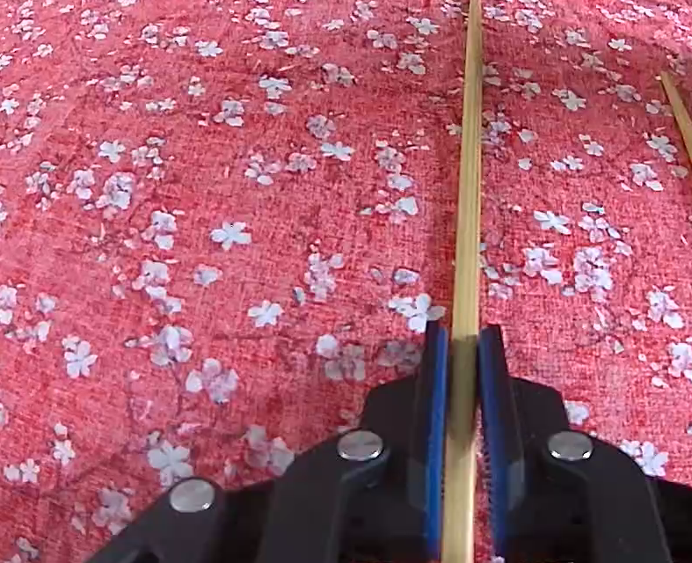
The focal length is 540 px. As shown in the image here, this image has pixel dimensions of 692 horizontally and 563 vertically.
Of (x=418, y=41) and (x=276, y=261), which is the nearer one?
(x=276, y=261)

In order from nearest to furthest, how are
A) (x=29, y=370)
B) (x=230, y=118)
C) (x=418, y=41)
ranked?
1. (x=29, y=370)
2. (x=230, y=118)
3. (x=418, y=41)

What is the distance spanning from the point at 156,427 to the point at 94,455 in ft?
0.060

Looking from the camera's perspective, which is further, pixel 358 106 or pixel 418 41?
pixel 418 41

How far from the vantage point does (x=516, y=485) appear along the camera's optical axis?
74 mm

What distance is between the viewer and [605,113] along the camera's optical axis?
0.174m

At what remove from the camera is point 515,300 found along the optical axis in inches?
5.34

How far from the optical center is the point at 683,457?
109mm

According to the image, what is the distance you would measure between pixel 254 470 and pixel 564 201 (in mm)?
115

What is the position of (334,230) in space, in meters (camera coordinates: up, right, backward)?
(0.014, -0.003, -0.148)

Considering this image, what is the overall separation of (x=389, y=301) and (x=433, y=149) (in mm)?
56

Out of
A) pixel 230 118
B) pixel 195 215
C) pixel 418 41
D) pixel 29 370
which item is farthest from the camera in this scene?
pixel 418 41

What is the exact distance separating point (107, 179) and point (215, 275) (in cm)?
5.5

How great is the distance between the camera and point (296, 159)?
16.2cm

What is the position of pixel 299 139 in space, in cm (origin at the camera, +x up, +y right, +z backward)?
(4.4, -1.6, -16.8)

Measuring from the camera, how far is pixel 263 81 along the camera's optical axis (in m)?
0.183

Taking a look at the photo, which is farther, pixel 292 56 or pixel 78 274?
pixel 292 56

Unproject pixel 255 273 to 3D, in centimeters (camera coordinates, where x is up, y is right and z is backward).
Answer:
(0.2, -2.4, -14.2)

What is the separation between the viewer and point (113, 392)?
125 mm

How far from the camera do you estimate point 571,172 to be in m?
0.158

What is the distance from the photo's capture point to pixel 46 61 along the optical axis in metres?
0.197

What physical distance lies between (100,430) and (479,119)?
0.147 metres
